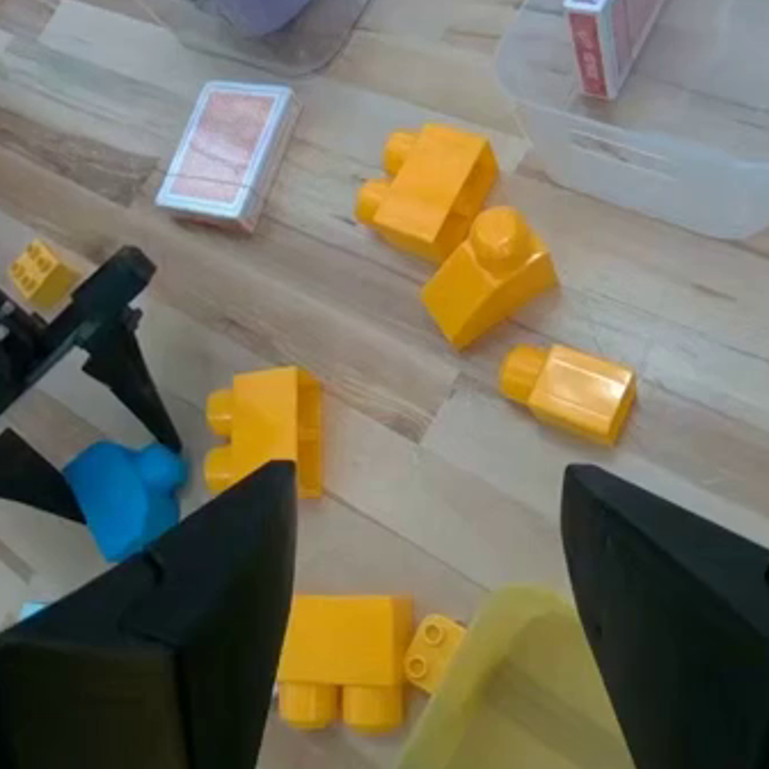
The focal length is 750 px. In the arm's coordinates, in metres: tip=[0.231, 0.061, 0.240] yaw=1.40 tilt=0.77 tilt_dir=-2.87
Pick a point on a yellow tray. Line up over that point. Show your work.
Yellow tray: pixel (522, 715)
Spot straight below the gripper: (602, 573)
Error right in the image ≈ -0.039 m
Error up in the image ≈ -0.061 m
Image right, in the arm's axes = (cos(yaw), sin(yaw)) = (cos(1.40), sin(1.40)) = (0.170, 0.985)
Image up, in the arm's axes = (-sin(yaw), cos(yaw)) = (-0.985, 0.170)
Move = error right × image right + error up × image up = -0.039 × (0.170, 0.985) + (-0.061) × (-0.985, 0.170) = (0.053, -0.049) m
New position = tip + move = (0.231, 0.061) + (0.053, -0.049) = (0.284, 0.012) m
Distance to move = √(0.053² + (-0.049)²) = 0.072 m
Lined up before the move (within 0.02 m)? 0.072 ≥ 0.02, so no
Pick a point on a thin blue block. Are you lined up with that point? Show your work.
Thin blue block: pixel (124, 484)
Spot straight below the gripper: (602, 573)
Error right in the image ≈ -0.239 m
Error up in the image ≈ 0.048 m
Image right, in the arm's axes = (cos(yaw), sin(yaw)) = (cos(1.40), sin(1.40)) = (0.170, 0.985)
Image up, in the arm's axes = (-sin(yaw), cos(yaw)) = (-0.985, 0.170)
Move = error right × image right + error up × image up = -0.239 × (0.170, 0.985) + 0.048 × (-0.985, 0.170) = (-0.088, -0.227) m
New position = tip + move = (0.231, 0.061) + (-0.088, -0.227) = (0.143, -0.166) m
Distance to move = √((-0.088)² + (-0.227)²) = 0.243 m
Lined up (within 0.02 m)? 0.243 ≥ 0.02, so no
